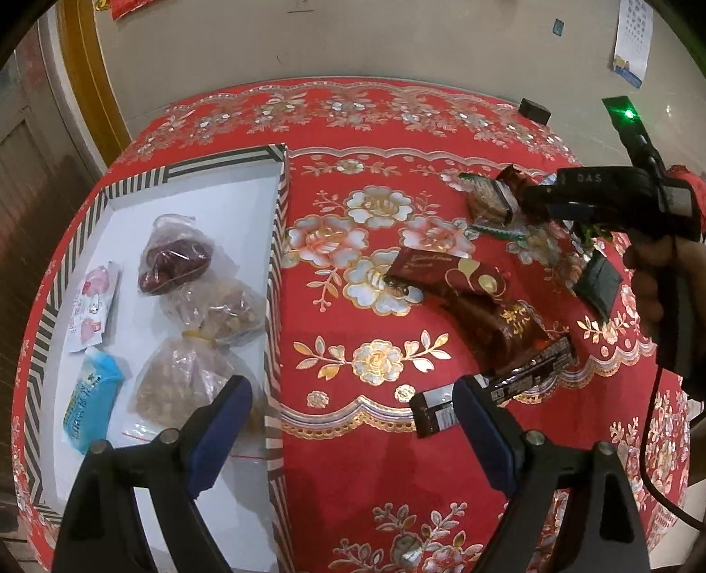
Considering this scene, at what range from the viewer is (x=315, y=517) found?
11.4cm

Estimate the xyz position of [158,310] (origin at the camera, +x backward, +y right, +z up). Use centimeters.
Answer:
(-17.0, -14.4, -1.6)

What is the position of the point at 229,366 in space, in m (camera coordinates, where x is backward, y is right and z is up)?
(-0.133, -0.065, -0.042)

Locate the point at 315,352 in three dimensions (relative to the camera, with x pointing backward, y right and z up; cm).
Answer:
(-16.6, -2.3, -4.0)

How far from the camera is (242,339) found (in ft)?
0.50

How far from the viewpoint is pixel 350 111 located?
345 millimetres

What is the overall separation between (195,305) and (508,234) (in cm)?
25.2

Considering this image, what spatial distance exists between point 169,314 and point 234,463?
93 mm

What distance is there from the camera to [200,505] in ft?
0.35

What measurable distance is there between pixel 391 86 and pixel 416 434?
54.9 cm

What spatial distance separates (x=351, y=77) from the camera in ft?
1.49

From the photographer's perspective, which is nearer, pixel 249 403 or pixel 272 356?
pixel 249 403

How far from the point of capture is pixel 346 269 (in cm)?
19.9

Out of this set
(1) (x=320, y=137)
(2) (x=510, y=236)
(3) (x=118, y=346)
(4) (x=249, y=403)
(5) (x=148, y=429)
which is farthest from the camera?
(1) (x=320, y=137)

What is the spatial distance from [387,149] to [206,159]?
0.632ft

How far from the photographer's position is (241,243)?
20.4 centimetres

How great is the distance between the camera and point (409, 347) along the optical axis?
0.17 meters

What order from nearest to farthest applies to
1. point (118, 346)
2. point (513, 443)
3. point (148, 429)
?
point (513, 443) → point (148, 429) → point (118, 346)

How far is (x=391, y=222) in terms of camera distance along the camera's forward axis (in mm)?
226

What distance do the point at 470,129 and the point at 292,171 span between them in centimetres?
27.8

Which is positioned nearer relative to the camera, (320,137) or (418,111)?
(320,137)

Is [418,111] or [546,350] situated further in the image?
[418,111]

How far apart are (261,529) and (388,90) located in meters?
0.59
